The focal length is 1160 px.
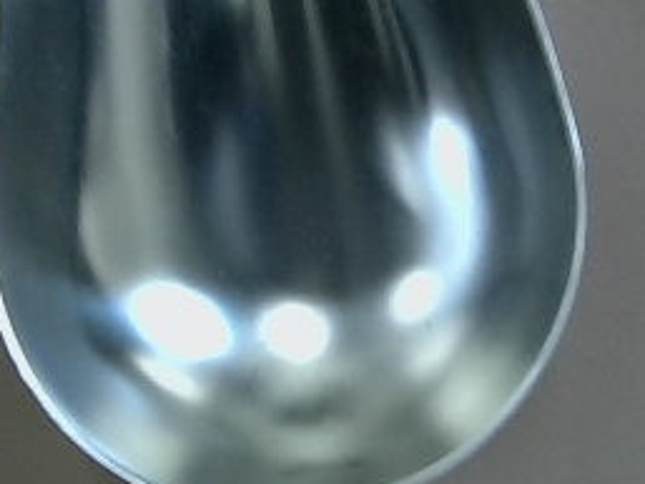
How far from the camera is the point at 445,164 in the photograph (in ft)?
0.71

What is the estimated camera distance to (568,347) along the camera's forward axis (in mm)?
230

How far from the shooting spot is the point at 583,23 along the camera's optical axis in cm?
21.8

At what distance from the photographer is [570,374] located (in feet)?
0.76

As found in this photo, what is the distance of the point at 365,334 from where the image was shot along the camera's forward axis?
0.733 feet

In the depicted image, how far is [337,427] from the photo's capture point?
0.23 meters

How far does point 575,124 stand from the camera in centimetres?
22.2

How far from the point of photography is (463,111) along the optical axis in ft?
0.71

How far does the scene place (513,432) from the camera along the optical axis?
0.23 meters

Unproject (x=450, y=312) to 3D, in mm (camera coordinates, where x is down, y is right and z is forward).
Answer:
(14, 25, 225)
